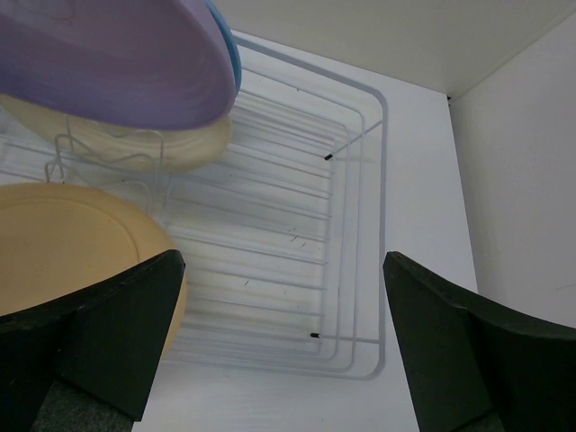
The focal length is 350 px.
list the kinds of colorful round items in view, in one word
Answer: plates
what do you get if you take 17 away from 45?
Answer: 45 minus 17 is 28.
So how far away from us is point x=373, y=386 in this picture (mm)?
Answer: Approx. 417mm
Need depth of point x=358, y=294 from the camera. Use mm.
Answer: Approx. 445mm
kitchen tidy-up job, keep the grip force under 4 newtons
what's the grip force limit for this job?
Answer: 4 newtons
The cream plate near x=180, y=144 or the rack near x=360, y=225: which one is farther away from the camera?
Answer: The rack
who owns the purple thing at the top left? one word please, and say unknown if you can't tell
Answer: unknown
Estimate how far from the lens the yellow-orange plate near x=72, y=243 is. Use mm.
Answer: Approx. 252mm
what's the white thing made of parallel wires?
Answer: it's a wire dish rack.
